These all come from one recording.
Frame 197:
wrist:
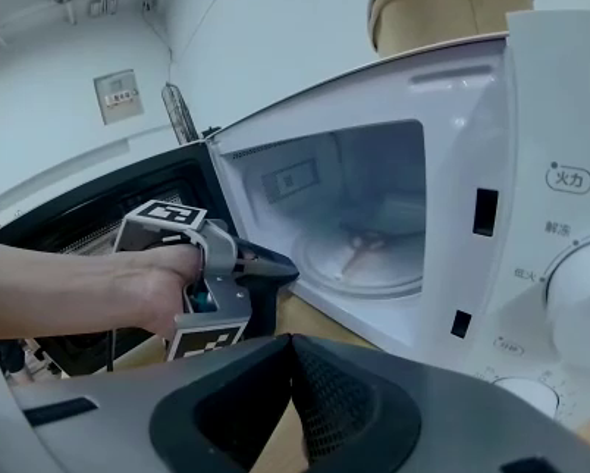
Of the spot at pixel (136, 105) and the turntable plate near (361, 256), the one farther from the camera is the spot at pixel (136, 105).
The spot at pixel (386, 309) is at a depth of 21.9 centimeters.
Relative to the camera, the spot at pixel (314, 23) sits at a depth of 73.9 centimeters.
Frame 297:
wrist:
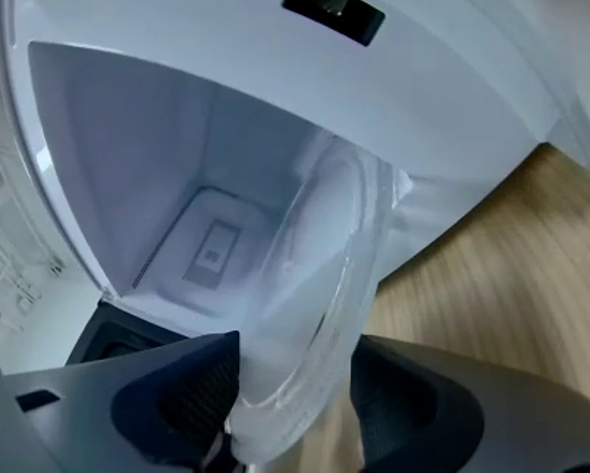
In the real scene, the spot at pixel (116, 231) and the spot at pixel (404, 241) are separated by 24.3 centimeters, point to point.
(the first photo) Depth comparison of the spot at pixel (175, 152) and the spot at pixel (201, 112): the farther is the spot at pixel (201, 112).
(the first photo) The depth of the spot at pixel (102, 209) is 22.3 centimeters.
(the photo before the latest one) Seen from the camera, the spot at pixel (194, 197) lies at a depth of 30.9 centimeters.
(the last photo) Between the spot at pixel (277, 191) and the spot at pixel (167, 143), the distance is 21.6 centimeters.
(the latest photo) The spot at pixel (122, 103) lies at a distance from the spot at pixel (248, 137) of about 22.3 centimeters.
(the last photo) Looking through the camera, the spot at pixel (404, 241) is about 10.0 centimeters away.
